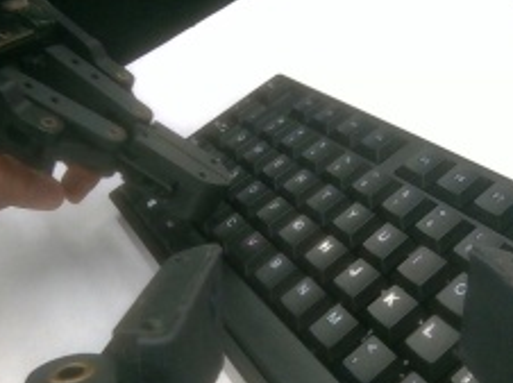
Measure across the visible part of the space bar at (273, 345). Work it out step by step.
Physical size ~ 1.7 cm
Edge pixels: (255, 362), (291, 331)
Size in pixels = sqrt((291 - 255)**2 + (362 - 331)**2) = 48 px
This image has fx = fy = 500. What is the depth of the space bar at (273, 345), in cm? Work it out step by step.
Depth = focal length * physical size / size in pixels = 500 * 1.7 / 48 = 17.7 cm
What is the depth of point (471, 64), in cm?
28.9
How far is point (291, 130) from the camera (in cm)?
25.9
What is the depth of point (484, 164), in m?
0.23
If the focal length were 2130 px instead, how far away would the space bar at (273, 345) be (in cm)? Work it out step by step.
Depth = focal length * physical size / size in pixels = 2130 * 1.7 / 48 = 75.4 cm
